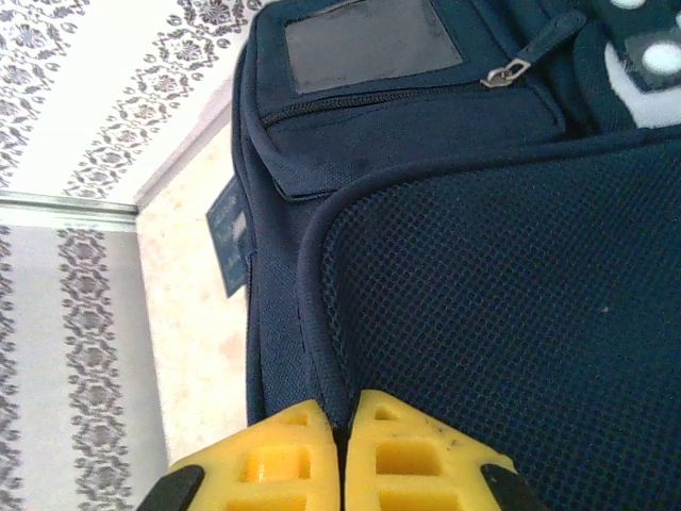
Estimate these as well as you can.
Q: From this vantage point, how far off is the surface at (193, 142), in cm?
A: About 58.4 centimetres
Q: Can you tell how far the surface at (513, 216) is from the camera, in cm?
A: About 11.2 centimetres
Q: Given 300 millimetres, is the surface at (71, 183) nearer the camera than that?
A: No
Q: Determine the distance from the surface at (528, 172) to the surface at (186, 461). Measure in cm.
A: About 10.9 centimetres
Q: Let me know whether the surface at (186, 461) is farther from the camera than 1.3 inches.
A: Yes
